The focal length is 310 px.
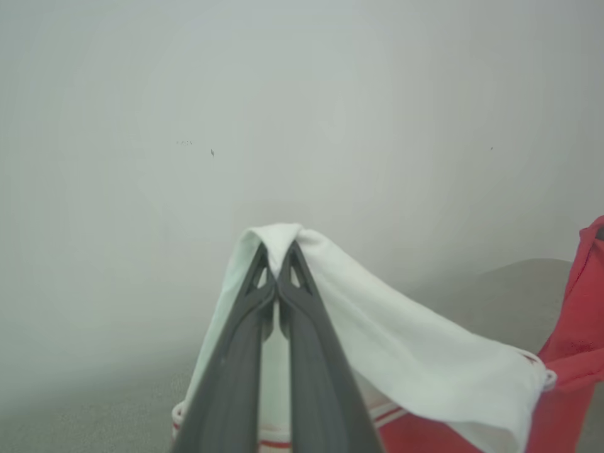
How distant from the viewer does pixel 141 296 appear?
0.45 m

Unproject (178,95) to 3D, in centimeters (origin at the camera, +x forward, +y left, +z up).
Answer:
(40.7, 16.8, 17.9)

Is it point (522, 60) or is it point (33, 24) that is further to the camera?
point (522, 60)

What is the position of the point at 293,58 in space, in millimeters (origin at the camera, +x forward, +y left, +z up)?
(462, 13, 249)

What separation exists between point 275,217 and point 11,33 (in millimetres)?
407

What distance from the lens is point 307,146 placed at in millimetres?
506

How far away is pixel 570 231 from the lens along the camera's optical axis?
0.90m

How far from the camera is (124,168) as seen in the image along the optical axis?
0.40 meters

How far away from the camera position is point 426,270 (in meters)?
0.70

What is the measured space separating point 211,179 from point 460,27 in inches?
20.50

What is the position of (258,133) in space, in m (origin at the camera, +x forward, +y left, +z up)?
(0.467, 0.066, 0.141)

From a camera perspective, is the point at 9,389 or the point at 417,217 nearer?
the point at 9,389

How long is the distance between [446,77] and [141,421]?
28.19 inches

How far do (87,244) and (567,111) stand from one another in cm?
103.9

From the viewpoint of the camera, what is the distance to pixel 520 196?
769 millimetres

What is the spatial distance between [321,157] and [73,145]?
0.36 m

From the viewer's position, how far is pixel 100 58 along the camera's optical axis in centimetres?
35.8

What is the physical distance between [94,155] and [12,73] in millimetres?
123

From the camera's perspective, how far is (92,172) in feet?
1.25

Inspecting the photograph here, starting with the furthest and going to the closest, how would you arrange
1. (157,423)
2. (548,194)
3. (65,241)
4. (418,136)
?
(548,194)
(418,136)
(65,241)
(157,423)

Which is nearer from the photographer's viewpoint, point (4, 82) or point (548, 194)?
point (4, 82)

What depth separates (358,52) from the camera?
19.87 inches

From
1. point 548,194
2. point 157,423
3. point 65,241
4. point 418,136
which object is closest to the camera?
point 157,423
